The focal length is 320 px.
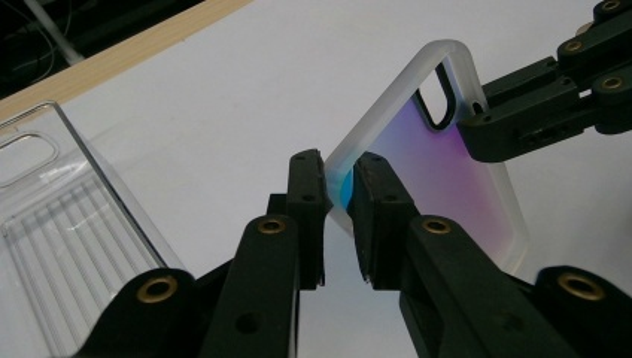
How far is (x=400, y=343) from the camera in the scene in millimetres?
199

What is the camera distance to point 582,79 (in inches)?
4.99

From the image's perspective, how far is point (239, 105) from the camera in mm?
325

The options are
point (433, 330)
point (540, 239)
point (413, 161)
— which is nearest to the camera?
point (433, 330)

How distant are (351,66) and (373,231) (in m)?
0.305

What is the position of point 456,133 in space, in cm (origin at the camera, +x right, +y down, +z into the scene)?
(5.6, -1.8, 12.6)

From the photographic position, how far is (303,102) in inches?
12.72

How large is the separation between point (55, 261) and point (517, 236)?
0.311 meters

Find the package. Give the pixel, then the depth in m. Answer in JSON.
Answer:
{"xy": [67, 224], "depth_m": 0.255}

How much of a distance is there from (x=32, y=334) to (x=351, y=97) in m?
0.309

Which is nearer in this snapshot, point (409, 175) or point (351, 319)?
point (409, 175)

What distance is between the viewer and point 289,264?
0.205 feet

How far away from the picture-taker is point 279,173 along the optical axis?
27.5 cm

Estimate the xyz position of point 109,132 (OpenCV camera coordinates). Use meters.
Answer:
(-0.199, -0.045, 0.311)

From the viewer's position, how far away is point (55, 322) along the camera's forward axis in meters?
0.213

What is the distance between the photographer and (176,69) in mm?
363

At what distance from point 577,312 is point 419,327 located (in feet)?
0.094

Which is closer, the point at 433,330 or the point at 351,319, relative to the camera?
the point at 433,330

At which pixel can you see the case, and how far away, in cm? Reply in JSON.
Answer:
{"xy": [438, 160], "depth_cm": 11.9}
